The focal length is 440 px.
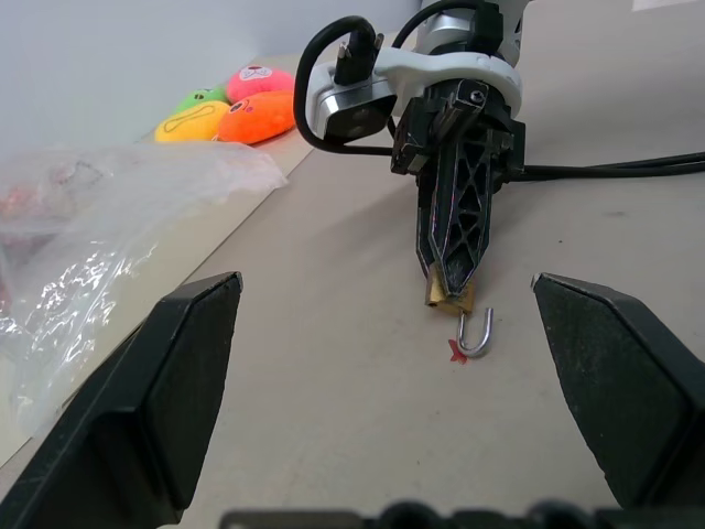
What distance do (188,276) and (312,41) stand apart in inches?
8.08

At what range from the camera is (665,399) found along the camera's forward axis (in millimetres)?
63

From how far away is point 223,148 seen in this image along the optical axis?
0.40 m

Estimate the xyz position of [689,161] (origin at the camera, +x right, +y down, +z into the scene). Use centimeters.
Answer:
(19.6, -6.1, 24.9)

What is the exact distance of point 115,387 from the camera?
61mm

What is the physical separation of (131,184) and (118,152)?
9.3 cm

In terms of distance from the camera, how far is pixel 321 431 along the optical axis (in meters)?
0.19

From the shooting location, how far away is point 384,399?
0.646 ft

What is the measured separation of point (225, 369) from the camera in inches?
3.61

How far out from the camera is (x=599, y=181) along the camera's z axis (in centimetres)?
26.6

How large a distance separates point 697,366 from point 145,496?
3.33 inches

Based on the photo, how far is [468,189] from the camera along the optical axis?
218mm

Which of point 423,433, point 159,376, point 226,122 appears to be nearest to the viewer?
point 159,376

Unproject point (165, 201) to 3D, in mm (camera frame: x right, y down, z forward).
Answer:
(-155, -53, 358)

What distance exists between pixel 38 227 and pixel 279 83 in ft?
1.15

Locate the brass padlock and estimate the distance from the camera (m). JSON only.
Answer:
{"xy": [467, 300], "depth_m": 0.219}

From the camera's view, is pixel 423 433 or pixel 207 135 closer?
pixel 423 433

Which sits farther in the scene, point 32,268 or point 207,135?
point 207,135
